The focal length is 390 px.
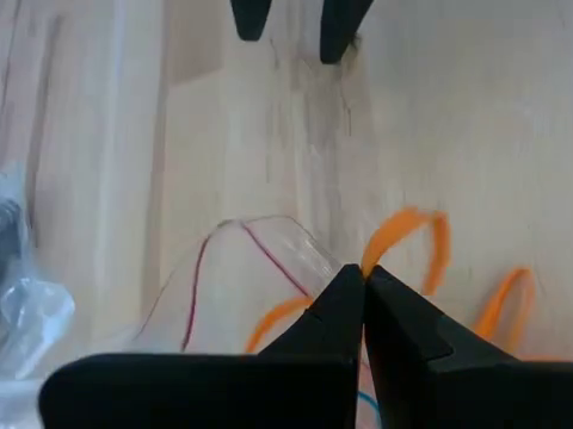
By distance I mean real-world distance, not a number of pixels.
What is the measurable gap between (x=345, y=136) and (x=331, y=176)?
22 millimetres

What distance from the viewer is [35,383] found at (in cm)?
24.7

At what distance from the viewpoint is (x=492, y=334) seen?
14.5 cm

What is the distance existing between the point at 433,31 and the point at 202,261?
169mm

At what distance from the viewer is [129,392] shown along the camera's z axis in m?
0.036

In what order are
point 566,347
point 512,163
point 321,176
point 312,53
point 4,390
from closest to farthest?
point 566,347
point 512,163
point 321,176
point 312,53
point 4,390

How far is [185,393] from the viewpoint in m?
0.036

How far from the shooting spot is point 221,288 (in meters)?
0.206

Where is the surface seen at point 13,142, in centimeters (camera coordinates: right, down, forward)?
(-21.2, -5.6, 32.3)

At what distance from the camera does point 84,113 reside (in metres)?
0.293

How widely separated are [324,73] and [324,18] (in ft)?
0.208

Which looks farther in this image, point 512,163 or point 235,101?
point 235,101

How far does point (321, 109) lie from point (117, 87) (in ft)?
0.529

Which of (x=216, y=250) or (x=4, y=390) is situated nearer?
(x=216, y=250)

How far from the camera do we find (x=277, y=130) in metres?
0.214

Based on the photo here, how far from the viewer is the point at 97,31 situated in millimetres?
310

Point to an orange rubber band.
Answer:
(400, 235)

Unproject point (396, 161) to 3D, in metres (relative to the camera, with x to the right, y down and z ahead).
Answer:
(0.052, -0.025, 0.179)
